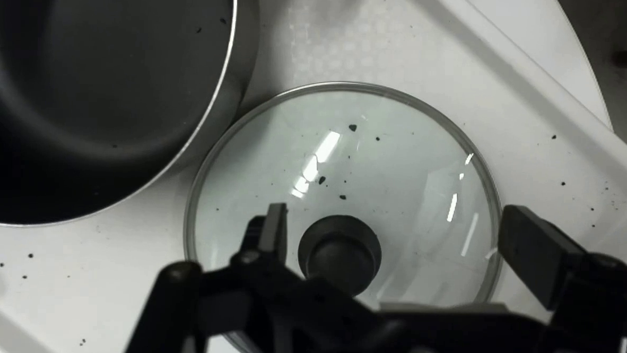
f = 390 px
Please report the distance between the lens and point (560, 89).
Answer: Looks like 27.5 cm.
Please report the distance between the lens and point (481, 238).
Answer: Looks like 30.4 cm.
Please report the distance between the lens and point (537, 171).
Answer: Looks like 29.4 cm.
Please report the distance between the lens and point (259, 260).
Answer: Looks like 11.4 cm.
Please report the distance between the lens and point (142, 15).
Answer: Looks like 30.4 cm.
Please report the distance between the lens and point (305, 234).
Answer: Looks like 29.4 cm.
